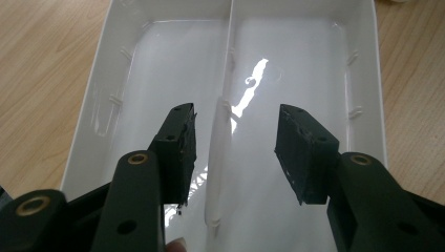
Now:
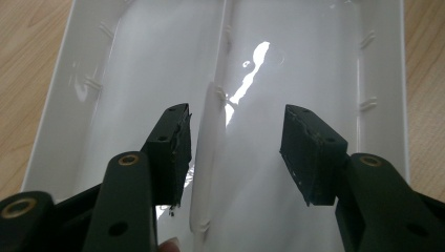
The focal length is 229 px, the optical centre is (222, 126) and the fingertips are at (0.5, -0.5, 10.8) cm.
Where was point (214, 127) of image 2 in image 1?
[222, 136]
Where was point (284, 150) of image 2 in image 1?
[279, 150]
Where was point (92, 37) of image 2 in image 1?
[115, 60]
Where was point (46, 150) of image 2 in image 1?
[78, 158]
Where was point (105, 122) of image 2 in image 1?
[126, 133]
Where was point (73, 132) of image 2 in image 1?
[99, 142]
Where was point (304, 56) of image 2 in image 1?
[299, 71]
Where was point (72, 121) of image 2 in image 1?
[98, 132]
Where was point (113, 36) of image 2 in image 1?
[132, 59]
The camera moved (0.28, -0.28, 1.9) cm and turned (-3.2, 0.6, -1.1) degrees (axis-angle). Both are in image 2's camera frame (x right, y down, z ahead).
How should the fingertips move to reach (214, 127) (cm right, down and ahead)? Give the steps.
In image 1: (222, 136)
Lens distortion: small
Without the rotation = (222, 136) rotated by (3.2, -0.6, 1.1) degrees = (220, 123)
Shift in x = 220 - 214 = 6 px, too small to triangulate
Depth ≈ 13.8 cm
Right of the camera = (x - centre x) * depth / focal length = (214 - 222) * 13.8 / 229 = -0.5 cm
Down from the camera = (y - centre y) * depth / focal length = (127 - 126) * 13.8 / 229 = 0.1 cm
Offset = (right, down, depth) - fingertips = (-0.5, 0.1, 13.8) - (0.5, -0.5, 10.8) = (-1.0, 0.6, 3.0) cm
Between the fingers? no
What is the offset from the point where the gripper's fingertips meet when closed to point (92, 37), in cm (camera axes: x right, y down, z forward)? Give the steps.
In image 1: (115, 60)
Lens distortion: small
Without the rotation = (115, 60) rotated by (3.2, -0.6, 1.1) degrees = (112, 43)
Shift in x = 112 - 92 = 20 px
Pixels from centre = 112 - 222 = -110 px
Depth = (focal length * move right - pixels from centre * move ahead) / shift = (229 * 0.28 - (-110) * 1.9) / 20 = (64.12 - (-209)) / 20 = 273.12 / 20 = 13.7 cm
Right of the camera = (x - centre x) * depth / focal length = (92 - 222) * 13.7 / 229 = -7.8 cm
Down from the camera = (y - centre y) * depth / focal length = (37 - 126) * 13.7 / 229 = -5.3 cm
Offset = (right, down, depth) - fingertips = (-7.8, -5.3, 13.7) - (0.5, -0.5, 10.8) = (-8.3, -4.8, 2.9) cm
Between the fingers? no
